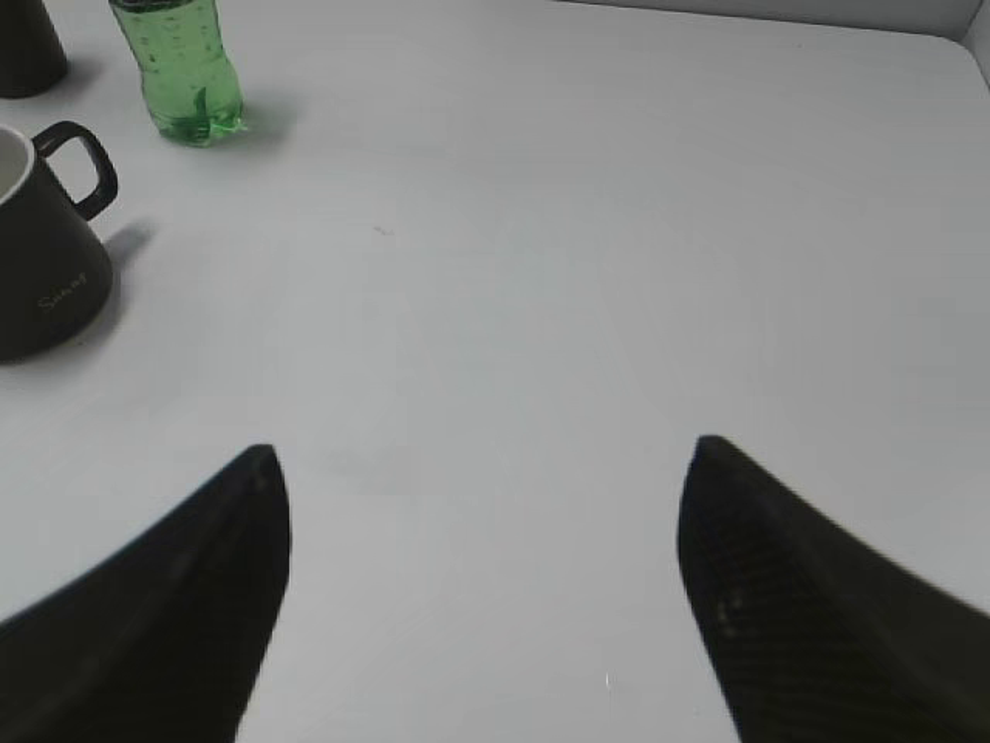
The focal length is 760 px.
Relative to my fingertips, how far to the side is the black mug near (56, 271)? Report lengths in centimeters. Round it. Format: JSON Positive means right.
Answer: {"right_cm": -21}
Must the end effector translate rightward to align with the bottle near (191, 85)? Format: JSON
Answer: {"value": false}
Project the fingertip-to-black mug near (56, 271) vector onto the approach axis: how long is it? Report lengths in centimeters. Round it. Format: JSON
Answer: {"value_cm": 26}
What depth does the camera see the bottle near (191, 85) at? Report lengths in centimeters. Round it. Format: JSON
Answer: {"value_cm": 47}
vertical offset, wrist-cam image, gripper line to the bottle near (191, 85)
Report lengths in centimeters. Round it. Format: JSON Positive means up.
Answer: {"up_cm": 2}
